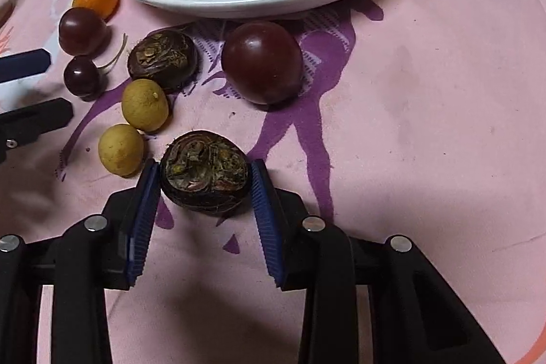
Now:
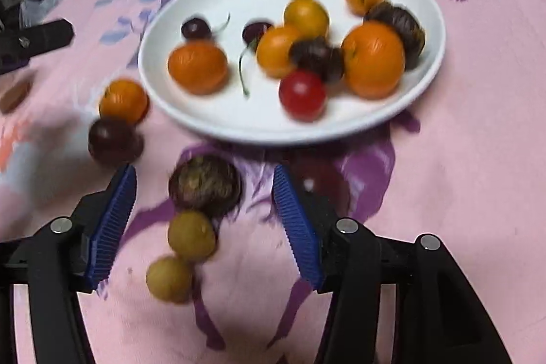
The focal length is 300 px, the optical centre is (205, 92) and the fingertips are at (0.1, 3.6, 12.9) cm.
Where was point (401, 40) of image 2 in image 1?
out of view
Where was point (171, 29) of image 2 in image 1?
out of view
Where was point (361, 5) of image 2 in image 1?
out of view
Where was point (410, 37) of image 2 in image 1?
out of view
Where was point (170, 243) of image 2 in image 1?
[123, 113]
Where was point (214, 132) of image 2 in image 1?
[174, 4]
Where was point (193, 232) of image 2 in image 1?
[144, 94]
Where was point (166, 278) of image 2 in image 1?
[116, 144]
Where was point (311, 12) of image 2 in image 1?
out of view
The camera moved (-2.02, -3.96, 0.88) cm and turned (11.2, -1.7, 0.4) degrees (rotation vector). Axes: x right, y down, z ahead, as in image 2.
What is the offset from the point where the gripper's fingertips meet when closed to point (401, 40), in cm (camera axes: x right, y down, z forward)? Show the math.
Same point in image 1: out of view, so can't triangulate
Depth by eye ≈ 15.9 cm
Right of the camera ≈ 12.5 cm
Down from the camera ≈ -3.3 cm
From the fingertips = (right, down, depth) - fingertips = (12.5, -3.3, 15.9) - (0.1, 3.6, 12.9) = (12.4, -6.9, 3.0) cm
Between the fingers? no
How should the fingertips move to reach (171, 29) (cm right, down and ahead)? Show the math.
Same point in image 1: out of view, so can't triangulate
Depth by eye ≈ 28.8 cm
Right of the camera = (x - centre x) · depth / focal length = (171 - 205) · 28.8 / 300 = -3.3 cm
Down from the camera = (y - centre y) · depth / focal length = (29 - 92) · 28.8 / 300 = -6.0 cm
From the fingertips = (right, down, depth) - fingertips = (-3.3, -6.0, 28.8) - (0.1, 3.6, 12.9) = (-3.4, -9.6, 15.9) cm
Between the fingers? no
